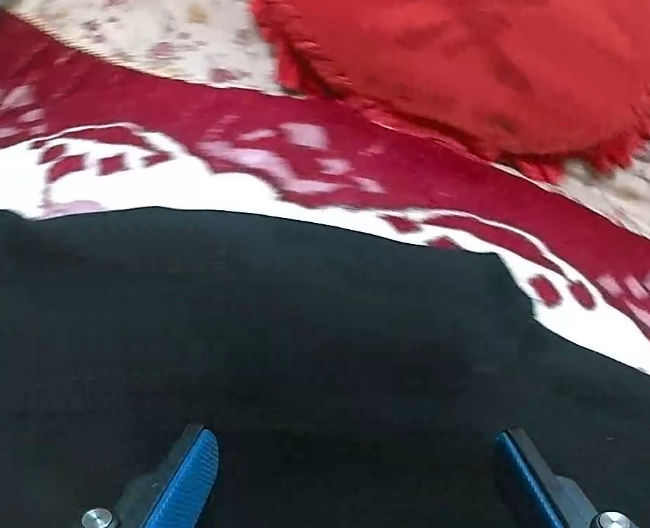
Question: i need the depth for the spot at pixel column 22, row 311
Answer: about 140 mm

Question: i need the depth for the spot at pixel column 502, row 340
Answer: about 159 mm

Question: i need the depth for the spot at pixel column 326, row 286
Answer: about 166 mm

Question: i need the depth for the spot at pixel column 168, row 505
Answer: about 75 mm

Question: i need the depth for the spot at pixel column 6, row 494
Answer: about 98 mm

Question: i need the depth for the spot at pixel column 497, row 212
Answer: about 258 mm

